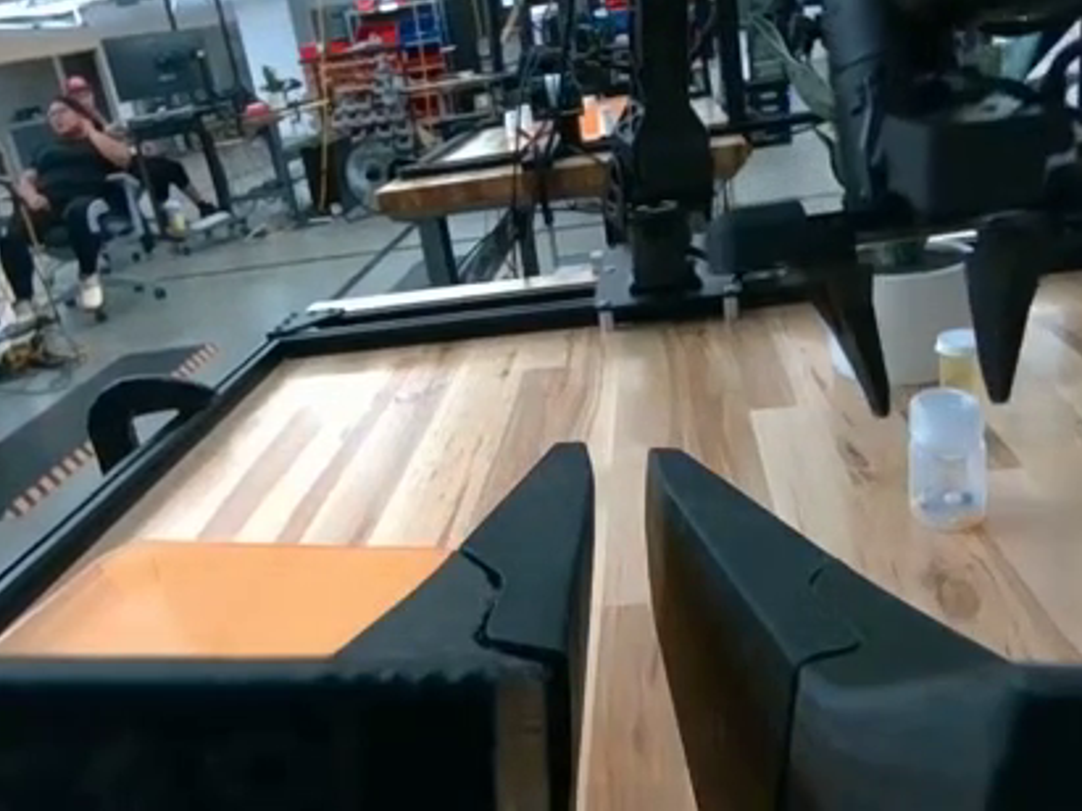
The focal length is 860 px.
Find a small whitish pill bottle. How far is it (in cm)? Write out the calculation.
Pixel: (949, 425)
Edges: (947, 388), (947, 530)
Size in the image = 530 − 388 = 142 px
True size ≈ 7.1 cm
Depth = focal length × true size / size in the image = 860 × 7.1 / 142 = 43.0 cm
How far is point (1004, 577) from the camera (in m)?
0.376
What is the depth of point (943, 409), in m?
0.402
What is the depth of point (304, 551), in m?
0.371
